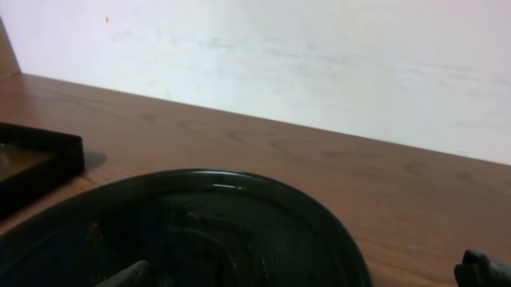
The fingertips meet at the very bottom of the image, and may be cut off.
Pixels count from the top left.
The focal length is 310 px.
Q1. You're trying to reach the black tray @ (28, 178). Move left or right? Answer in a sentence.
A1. For alignment with the black tray @ (28, 178), the direction of travel is left.

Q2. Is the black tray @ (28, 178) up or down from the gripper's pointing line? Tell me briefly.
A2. Go down.

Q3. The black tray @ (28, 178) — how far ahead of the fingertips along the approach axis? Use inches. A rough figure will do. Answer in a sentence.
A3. In the pointing direction, the distance still to close between the jaws and the black tray @ (28, 178) is 10 inches.

